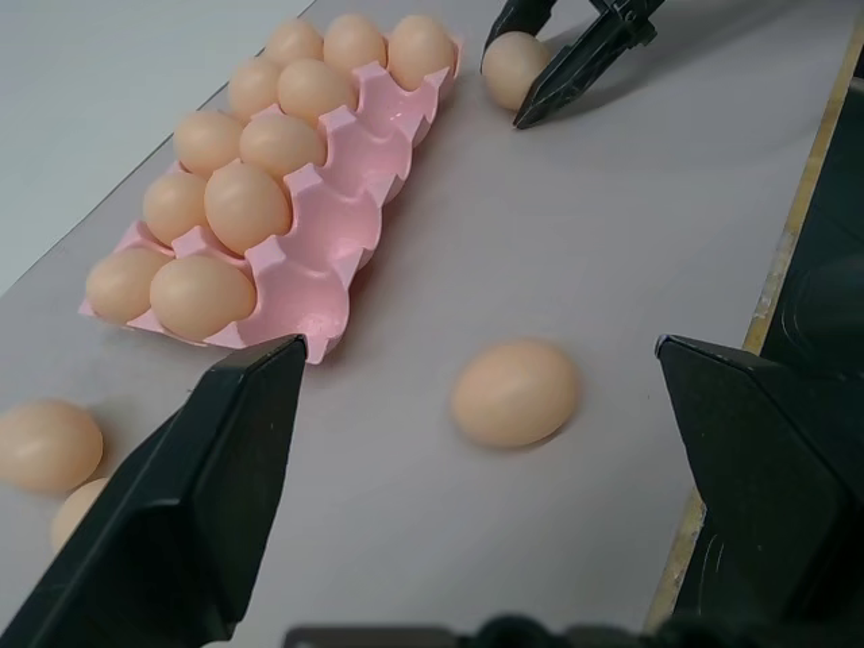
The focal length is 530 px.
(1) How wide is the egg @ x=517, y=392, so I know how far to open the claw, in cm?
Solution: Approx. 5 cm.
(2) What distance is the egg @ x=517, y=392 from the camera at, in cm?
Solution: Approx. 18 cm.
